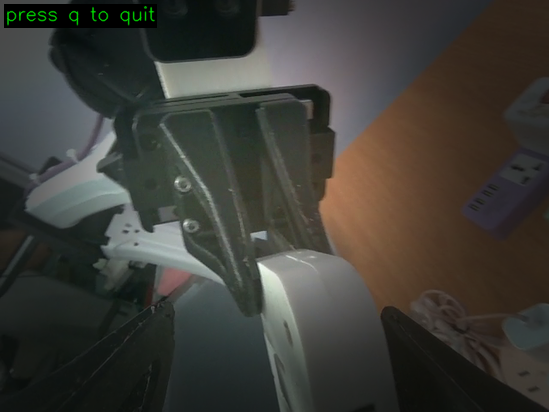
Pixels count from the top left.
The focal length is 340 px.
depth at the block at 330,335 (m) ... 0.061
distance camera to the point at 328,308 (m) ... 0.063
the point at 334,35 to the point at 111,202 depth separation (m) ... 0.283
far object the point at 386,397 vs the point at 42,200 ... point at 42,200
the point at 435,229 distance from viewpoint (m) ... 0.457
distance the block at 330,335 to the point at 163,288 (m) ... 0.947
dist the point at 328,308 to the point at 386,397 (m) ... 0.019
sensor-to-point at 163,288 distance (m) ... 0.930
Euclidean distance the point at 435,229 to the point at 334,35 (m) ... 0.399
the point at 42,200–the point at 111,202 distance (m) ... 0.093
